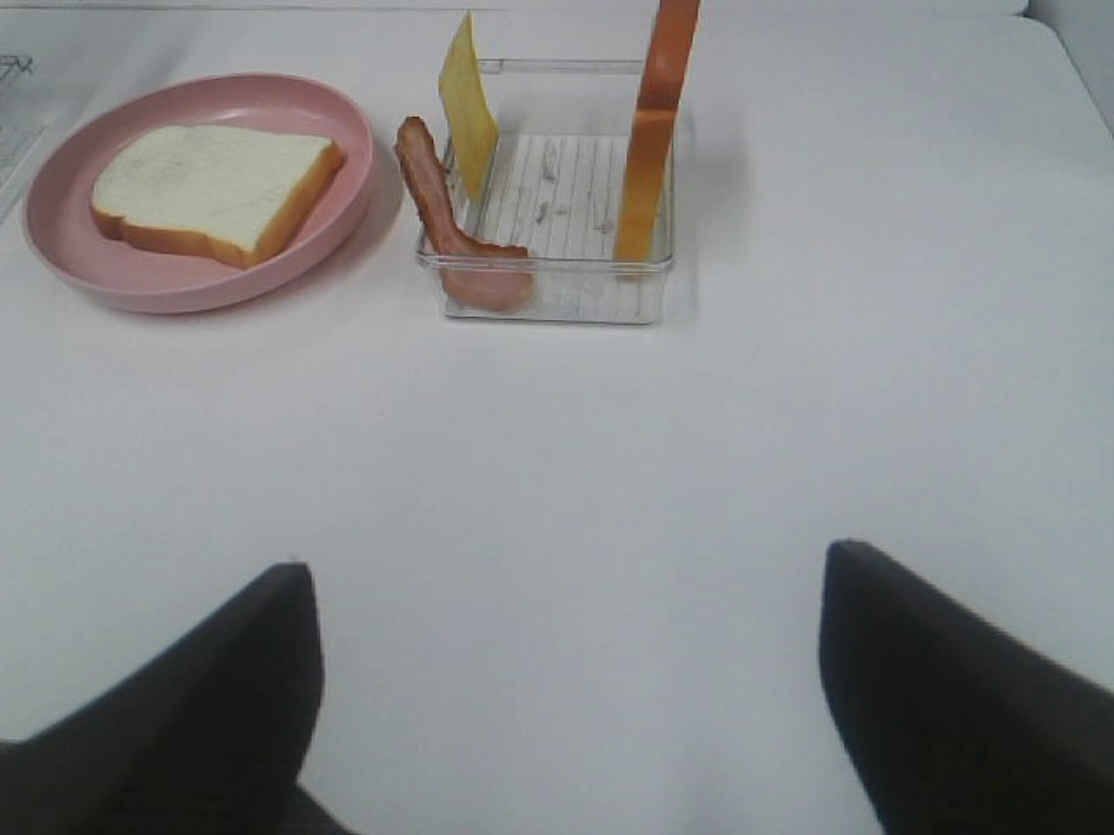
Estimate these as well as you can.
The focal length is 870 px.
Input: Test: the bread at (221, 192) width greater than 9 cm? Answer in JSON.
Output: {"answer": true}
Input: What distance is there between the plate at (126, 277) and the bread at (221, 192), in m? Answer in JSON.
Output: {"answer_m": 0.073}
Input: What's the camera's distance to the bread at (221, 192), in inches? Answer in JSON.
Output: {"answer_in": 20.3}
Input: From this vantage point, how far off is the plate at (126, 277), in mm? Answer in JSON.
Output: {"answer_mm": 502}
